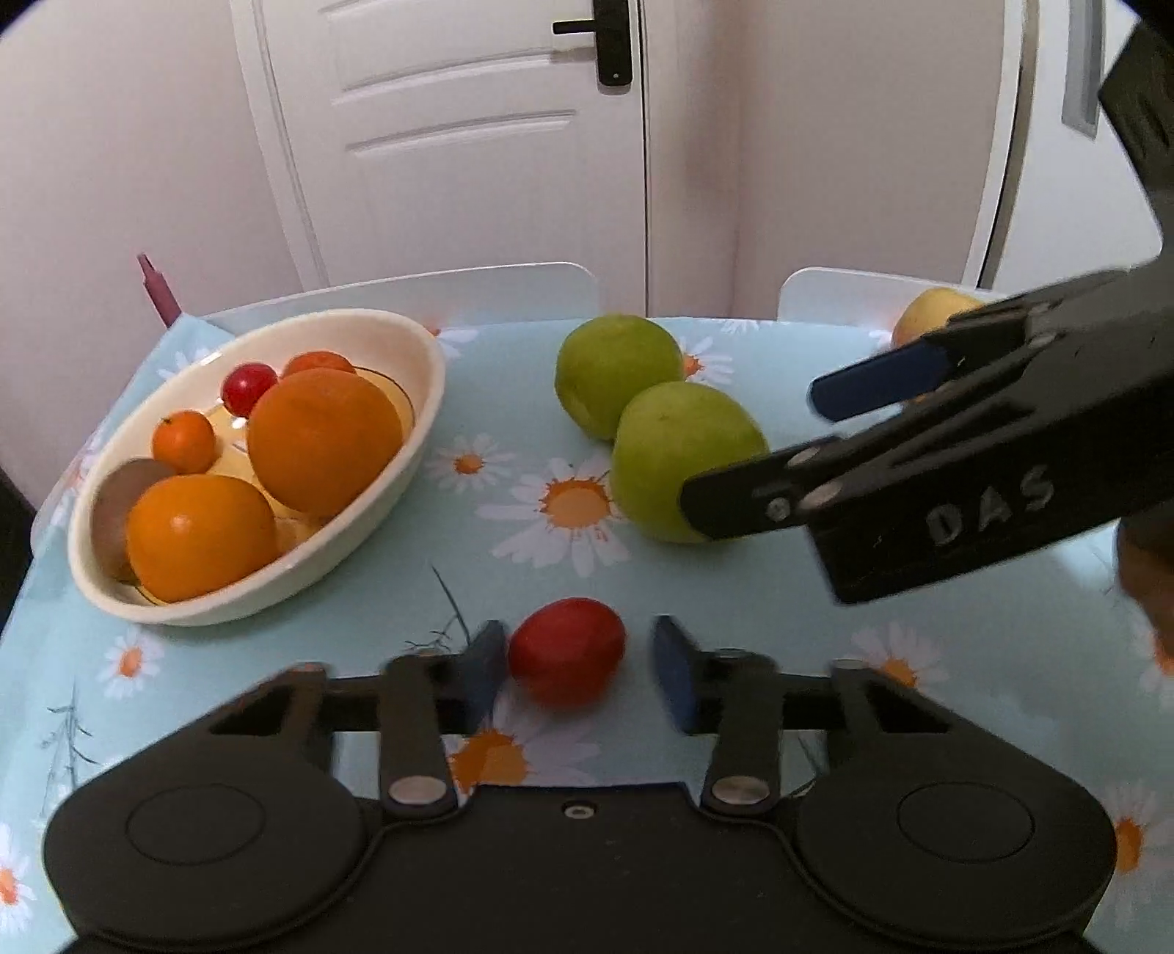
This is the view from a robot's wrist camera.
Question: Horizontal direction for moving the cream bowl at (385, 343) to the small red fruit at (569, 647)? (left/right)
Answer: Right.

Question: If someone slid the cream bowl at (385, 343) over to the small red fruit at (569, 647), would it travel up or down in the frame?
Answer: Down.

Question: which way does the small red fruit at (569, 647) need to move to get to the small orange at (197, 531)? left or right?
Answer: Left.

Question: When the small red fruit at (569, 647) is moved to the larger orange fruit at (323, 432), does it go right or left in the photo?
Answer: Left.

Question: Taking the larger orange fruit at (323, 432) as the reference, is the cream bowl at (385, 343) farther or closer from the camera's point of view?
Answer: Farther.

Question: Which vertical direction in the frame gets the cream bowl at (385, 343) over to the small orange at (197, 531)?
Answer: Down.

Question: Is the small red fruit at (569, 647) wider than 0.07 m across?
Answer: No.

